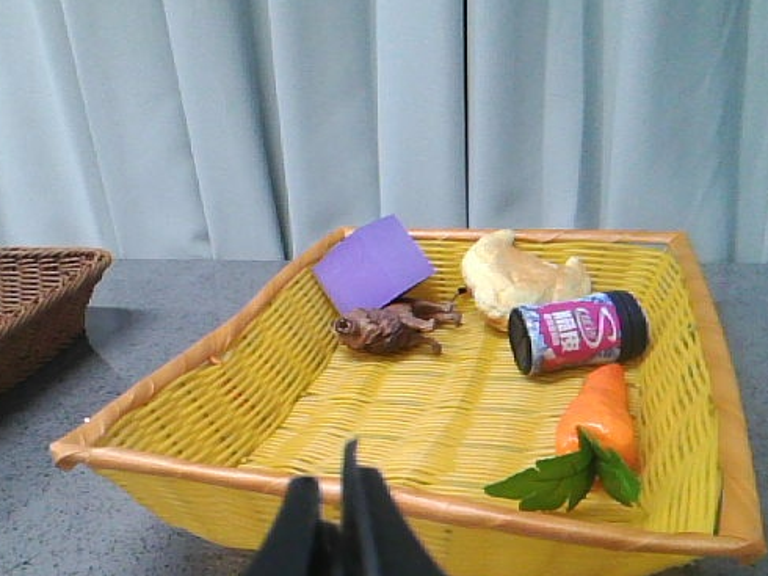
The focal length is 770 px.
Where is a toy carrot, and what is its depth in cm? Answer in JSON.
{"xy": [594, 424], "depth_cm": 38.5}
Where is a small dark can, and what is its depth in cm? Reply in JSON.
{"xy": [577, 335], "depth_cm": 50.6}
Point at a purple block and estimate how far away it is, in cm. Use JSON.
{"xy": [373, 262], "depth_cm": 58.7}
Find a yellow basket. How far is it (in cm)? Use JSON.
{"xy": [438, 418], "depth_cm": 49.0}
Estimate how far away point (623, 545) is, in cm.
28.5
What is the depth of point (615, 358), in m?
0.514
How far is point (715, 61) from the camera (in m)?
0.656
